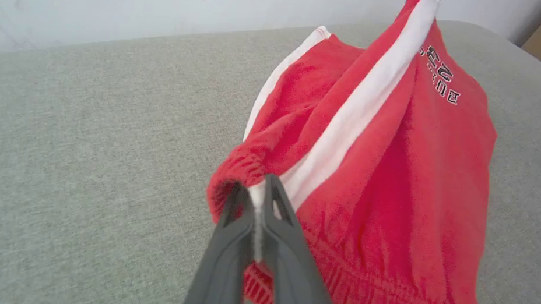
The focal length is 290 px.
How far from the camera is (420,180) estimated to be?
0.175m

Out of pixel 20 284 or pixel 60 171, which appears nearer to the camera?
pixel 20 284

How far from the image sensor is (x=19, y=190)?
0.159 meters

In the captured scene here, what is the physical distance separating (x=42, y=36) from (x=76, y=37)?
0.041m

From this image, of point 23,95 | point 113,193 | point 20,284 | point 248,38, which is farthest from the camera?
point 248,38

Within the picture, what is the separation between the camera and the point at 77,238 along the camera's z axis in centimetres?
14.7

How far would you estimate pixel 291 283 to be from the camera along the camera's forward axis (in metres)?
0.064

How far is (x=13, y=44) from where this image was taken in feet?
1.203

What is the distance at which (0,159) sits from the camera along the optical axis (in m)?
0.170

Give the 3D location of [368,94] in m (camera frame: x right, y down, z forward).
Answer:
(0.056, -0.033, 0.165)

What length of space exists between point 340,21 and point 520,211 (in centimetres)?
45.9

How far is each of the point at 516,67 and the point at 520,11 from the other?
57.5 centimetres

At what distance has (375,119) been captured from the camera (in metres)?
0.164

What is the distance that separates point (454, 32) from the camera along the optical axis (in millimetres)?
483

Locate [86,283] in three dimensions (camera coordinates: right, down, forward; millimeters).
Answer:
(-90, 64, 134)

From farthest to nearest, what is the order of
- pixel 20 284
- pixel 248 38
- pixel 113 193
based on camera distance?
pixel 248 38 → pixel 113 193 → pixel 20 284

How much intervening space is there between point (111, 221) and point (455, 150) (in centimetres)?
25.3

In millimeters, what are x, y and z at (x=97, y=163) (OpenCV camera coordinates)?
(-110, 7, 180)

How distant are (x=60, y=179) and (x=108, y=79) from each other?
10.9 cm

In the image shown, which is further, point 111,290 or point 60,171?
point 60,171

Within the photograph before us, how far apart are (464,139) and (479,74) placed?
18.7 cm

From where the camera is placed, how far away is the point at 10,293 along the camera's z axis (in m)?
0.125

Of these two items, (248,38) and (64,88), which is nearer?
(64,88)
